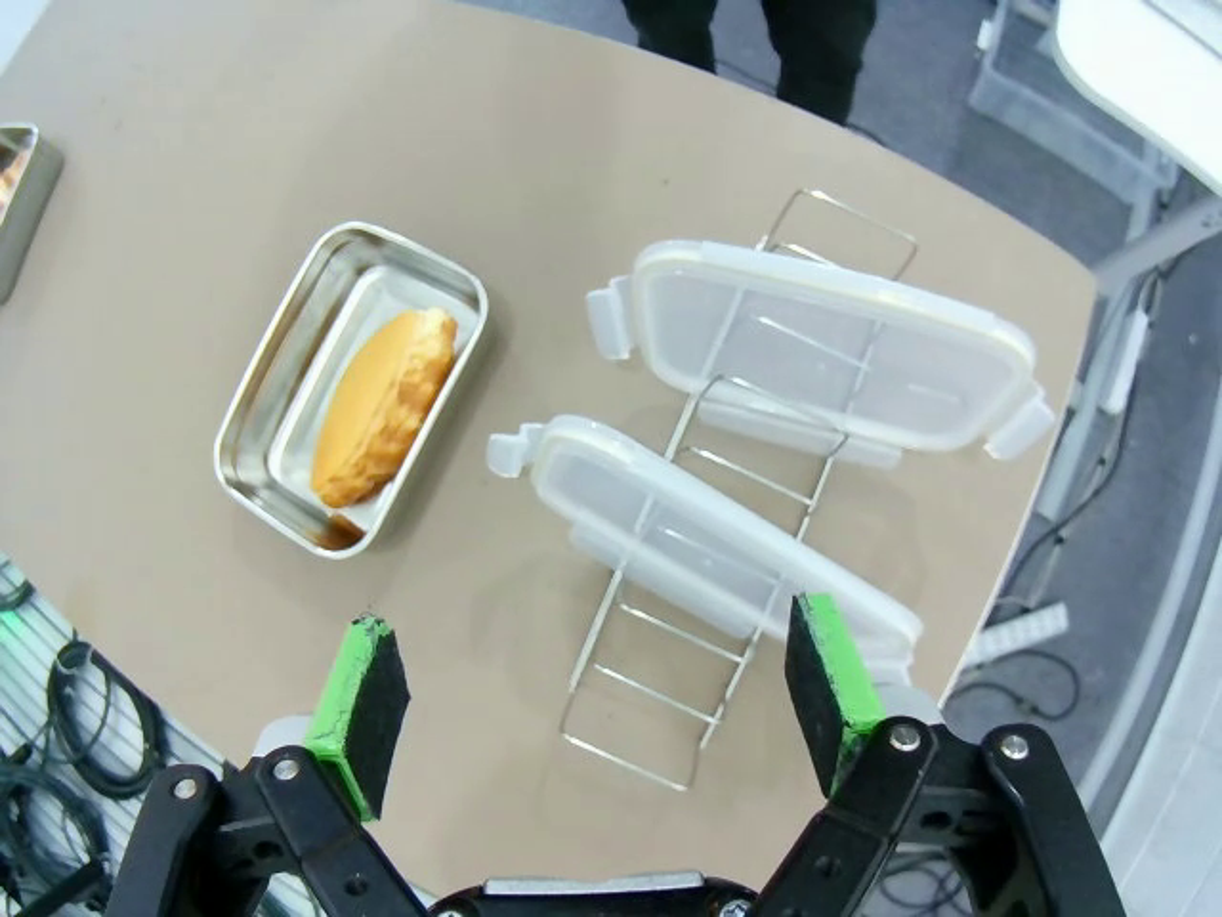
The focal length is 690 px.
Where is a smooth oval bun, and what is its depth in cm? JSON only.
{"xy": [392, 381], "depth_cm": 39.8}
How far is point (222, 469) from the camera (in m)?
0.420
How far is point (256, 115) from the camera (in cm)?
52.3
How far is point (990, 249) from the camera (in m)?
0.421
